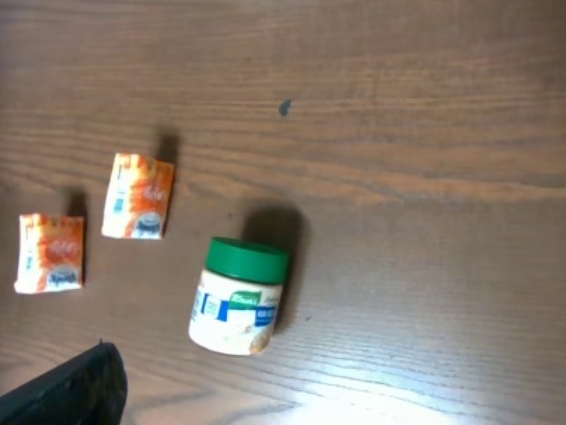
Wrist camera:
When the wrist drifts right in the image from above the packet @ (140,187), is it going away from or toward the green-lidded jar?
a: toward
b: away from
a: toward
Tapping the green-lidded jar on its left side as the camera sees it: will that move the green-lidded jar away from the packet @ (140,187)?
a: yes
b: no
a: yes
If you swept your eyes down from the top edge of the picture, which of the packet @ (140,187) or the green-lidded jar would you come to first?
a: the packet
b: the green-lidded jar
a: the packet
